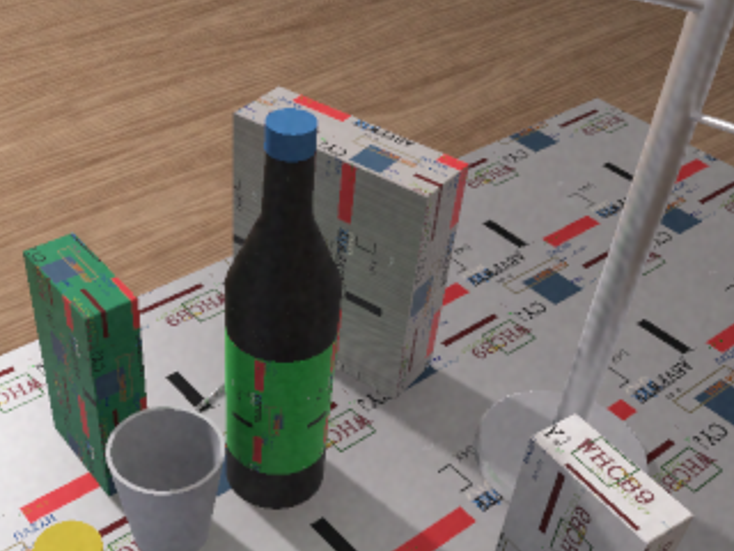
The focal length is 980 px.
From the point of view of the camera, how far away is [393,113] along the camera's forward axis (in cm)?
254.5

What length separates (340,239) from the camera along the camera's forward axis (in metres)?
0.768

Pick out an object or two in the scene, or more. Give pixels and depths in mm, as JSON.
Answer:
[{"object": "bottle", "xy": [280, 329], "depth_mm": 609}, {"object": "box", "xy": [368, 233], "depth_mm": 748}, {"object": "cup", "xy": [166, 464], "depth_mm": 692}]

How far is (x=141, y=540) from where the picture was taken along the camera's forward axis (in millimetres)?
661

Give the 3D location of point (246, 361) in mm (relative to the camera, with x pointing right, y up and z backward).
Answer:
(-79, -56, -634)

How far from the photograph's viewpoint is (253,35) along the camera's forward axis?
2834 mm

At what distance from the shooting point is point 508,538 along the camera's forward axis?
1.953ft

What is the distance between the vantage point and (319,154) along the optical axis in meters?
0.739

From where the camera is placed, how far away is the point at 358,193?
73.5 cm

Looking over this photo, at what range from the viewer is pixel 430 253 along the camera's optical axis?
2.453 feet

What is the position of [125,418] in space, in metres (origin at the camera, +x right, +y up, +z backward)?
(-0.171, -0.101, -0.676)
